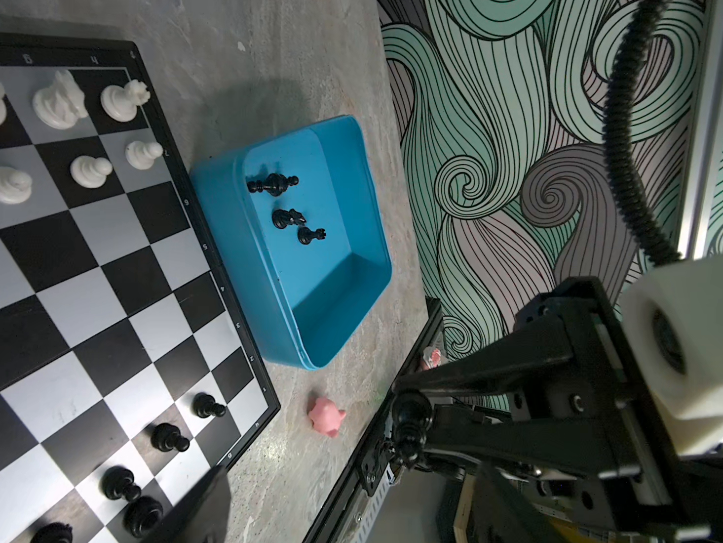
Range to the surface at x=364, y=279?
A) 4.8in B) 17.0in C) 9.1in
B
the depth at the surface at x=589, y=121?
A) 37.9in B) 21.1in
B
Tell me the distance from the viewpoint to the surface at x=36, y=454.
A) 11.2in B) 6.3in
B
